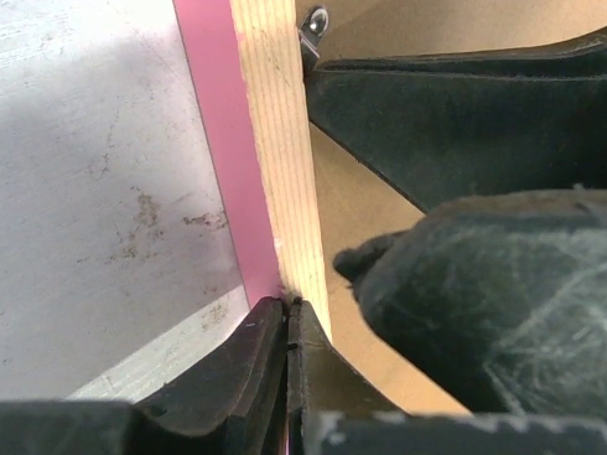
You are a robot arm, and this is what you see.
Right now, the pink-sided rail at (255, 257) is 0.02 meters from the gripper tips.
